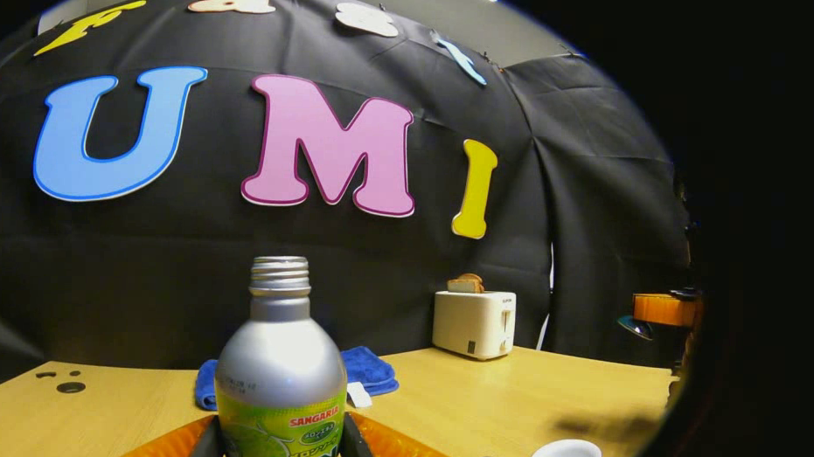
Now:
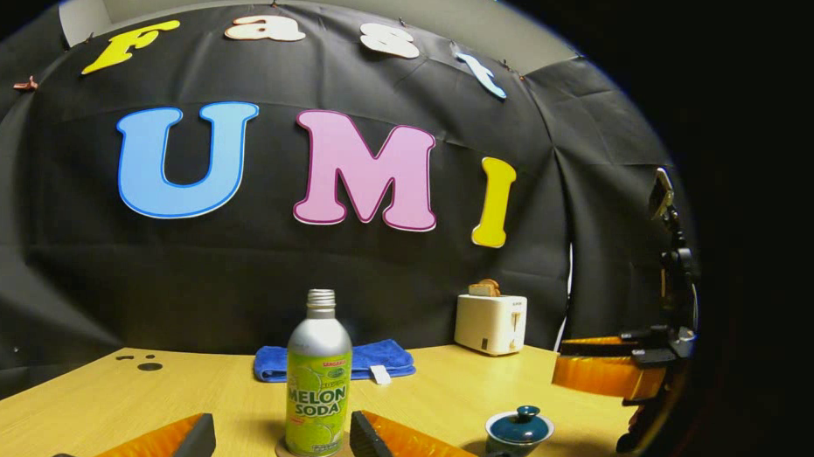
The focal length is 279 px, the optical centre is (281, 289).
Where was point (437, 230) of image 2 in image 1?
[415, 216]
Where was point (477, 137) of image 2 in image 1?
[458, 118]
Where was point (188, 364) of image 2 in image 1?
[118, 383]
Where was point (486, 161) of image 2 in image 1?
[468, 143]
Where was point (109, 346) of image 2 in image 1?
[32, 360]
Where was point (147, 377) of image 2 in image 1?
[69, 399]
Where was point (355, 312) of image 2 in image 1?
[318, 314]
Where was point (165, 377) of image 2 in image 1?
[91, 398]
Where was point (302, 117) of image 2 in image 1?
[259, 81]
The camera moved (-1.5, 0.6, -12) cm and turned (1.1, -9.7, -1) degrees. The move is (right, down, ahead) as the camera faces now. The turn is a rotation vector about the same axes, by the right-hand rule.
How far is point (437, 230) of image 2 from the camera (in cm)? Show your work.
In image 1: (415, 216)
Lens distortion: too large to triangulate
Depth by eye ≈ 56.9 cm
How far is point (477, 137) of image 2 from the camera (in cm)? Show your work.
In image 1: (458, 118)
Lens distortion: too large to triangulate
Depth by eye ≈ 53.1 cm
